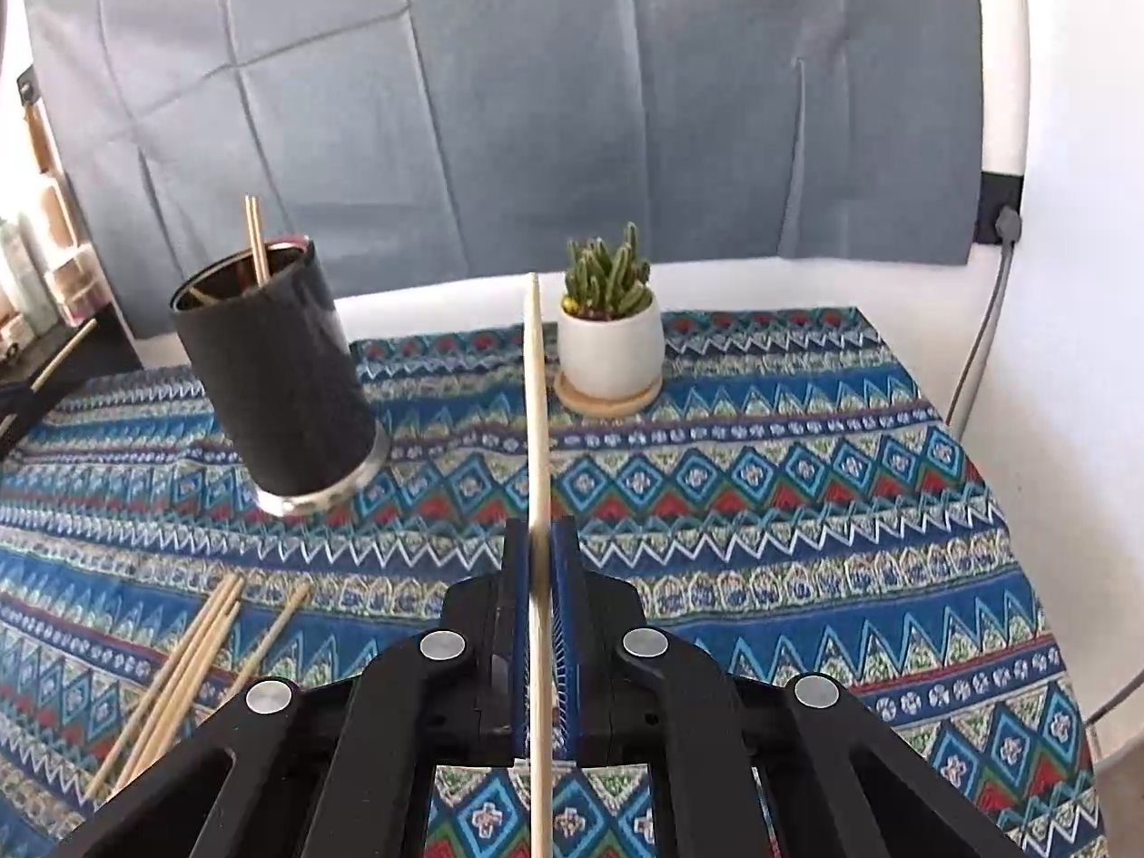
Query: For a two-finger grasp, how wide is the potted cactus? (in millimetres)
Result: Close to 67 millimetres.
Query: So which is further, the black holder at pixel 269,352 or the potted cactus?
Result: The potted cactus is deeper.
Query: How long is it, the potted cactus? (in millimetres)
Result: Roughly 110 millimetres at its longest.
